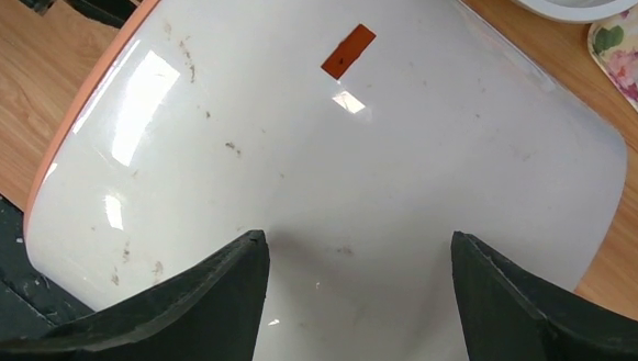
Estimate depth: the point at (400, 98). 14.6 centimetres.
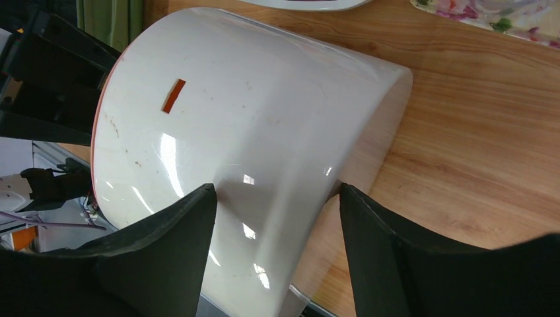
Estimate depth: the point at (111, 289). 6.1 centimetres.
